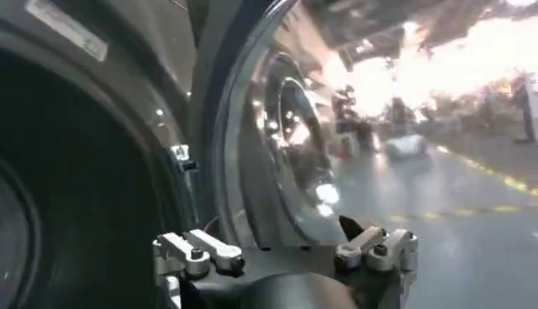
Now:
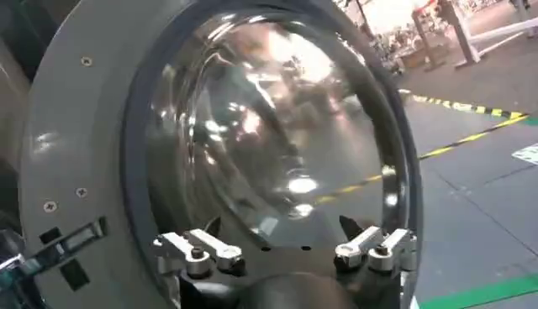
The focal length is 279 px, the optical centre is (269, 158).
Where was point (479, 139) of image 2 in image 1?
[510, 212]
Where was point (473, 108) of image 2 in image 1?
[517, 183]
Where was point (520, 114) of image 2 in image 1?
out of view
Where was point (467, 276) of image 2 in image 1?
out of view
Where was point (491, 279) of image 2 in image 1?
out of view
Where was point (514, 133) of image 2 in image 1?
out of view
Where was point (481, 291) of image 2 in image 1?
out of view
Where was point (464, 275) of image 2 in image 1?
out of view
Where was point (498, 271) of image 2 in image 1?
out of view
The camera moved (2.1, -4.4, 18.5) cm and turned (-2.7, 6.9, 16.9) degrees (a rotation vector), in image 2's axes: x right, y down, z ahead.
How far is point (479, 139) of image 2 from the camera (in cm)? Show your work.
In image 1: (510, 212)
Lens distortion: small
With the camera's turn undone = (510, 212) rotated by (2.7, -6.9, -16.9) degrees = (459, 134)
Disparity in x = 459 - 479 = -20 px
Pixels from centre = 459 - 269 = 190 px
Depth = (focal length * move right - pixels from centre * move ahead) / disparity = (279 * 2.1 - 190 * 18.5) / (-20) = (585.9 - 3515) / (-20) = -2929.1 / (-20) = 146.5 cm
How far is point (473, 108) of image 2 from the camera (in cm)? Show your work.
In image 1: (517, 183)
Lens distortion: small
With the camera's turn undone = (517, 183) rotated by (2.7, -6.9, -16.9) degrees = (458, 106)
Disparity in x = 458 - 473 = -15 px
Pixels from centre = 458 - 269 = 189 px
Depth = (focal length * move right - pixels from centre * move ahead) / disparity = (279 * 2.1 - 189 * 18.5) / (-15) = (585.9 - 3496.5) / (-15) = -2910.6 / (-15) = 194.0 cm
